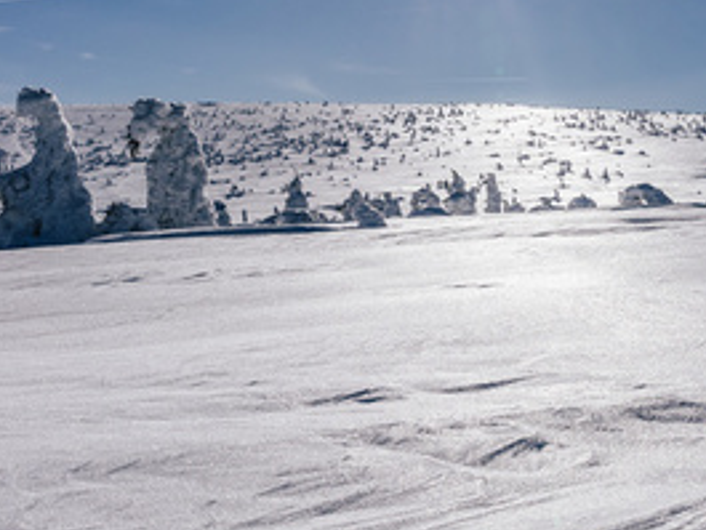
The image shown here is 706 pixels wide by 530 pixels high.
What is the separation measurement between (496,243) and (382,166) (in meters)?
39.0

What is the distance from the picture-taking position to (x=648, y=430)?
3.70 metres

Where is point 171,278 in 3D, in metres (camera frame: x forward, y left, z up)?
(12.64, 2.43, -0.15)

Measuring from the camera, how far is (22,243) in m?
22.9

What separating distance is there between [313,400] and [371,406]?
0.37m

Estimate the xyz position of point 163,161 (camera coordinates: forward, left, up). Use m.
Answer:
(26.13, 5.33, 3.19)

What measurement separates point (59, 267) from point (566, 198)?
82.6ft

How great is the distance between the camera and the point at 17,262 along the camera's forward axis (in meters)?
16.5

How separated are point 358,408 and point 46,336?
4819 mm

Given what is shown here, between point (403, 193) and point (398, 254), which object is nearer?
point (398, 254)

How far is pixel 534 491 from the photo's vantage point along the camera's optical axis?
10.4 feet

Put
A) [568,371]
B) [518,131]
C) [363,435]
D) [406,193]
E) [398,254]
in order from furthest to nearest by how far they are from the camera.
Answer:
[518,131]
[406,193]
[398,254]
[568,371]
[363,435]

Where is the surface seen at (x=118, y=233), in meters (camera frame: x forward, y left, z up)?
(24.80, 6.19, 0.98)

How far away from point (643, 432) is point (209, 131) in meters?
78.3

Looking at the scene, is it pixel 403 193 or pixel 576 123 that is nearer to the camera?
pixel 403 193

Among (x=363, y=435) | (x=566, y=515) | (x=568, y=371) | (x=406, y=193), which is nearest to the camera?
(x=566, y=515)

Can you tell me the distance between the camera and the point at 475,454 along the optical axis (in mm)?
3624

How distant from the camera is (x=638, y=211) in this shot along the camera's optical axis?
18175 millimetres

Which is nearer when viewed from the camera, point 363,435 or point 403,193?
point 363,435

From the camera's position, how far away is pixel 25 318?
32.3 ft

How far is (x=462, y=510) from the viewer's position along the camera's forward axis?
3.09m

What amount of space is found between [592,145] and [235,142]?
31.3 m

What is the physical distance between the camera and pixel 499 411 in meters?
4.13
